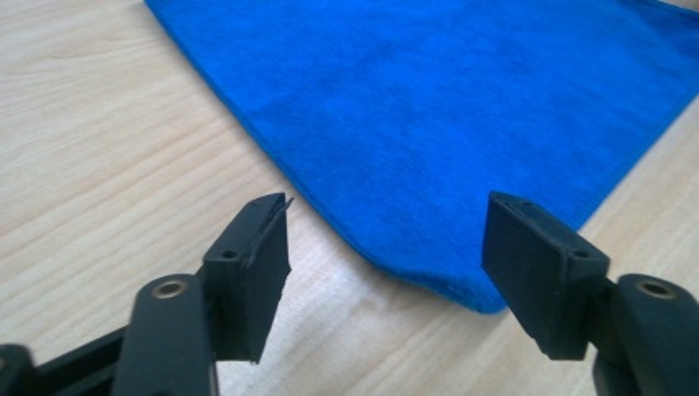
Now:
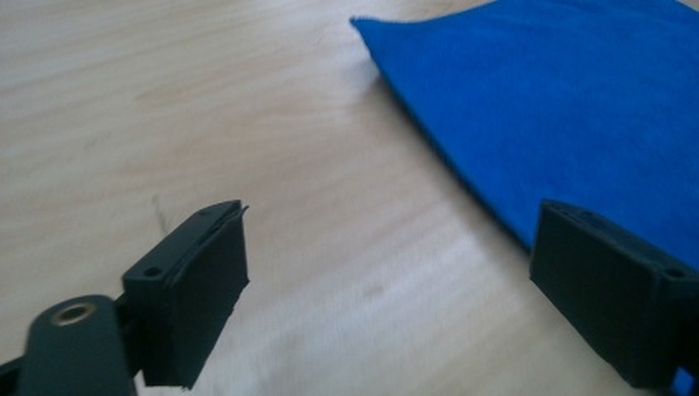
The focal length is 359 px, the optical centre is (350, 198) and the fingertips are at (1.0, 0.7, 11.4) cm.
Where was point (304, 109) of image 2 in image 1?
[83, 51]
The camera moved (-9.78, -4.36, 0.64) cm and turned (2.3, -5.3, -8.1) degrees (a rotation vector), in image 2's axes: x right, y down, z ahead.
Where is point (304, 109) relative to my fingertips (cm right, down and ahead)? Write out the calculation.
In image 1: (83, 51)
Lens distortion: small
Corrected for the turn = (83, 51) rotated by (-2.3, 5.3, 8.1) degrees = (155, 44)
Disparity in x = 155 − 304 = -149 px
Pixels from centre = 155 − 350 = -195 px
Depth = (focal length × move right − pixels from centre × move ahead) / disparity = (359 × (-9.78) − (-195) × 0.64) / (-149) = (-3511.02 − (-124.8)) / (-149) = -3386.22 / (-149) = 22.7 cm
Right of the camera = (x − centre x) × depth / focal length = (304 − 350) × 22.7 / 359 = -2.9 cm
Down from the camera = (y − centre y) × depth / focal length = (109 − 198) × 22.7 / 359 = -5.6 cm
Offset = (right, down, depth) − fingertips = (-2.9, -5.6, 22.7) − (1.0, 0.7, 11.4) = (-3.9, -6.3, 11.3) cm
Between the fingers? no
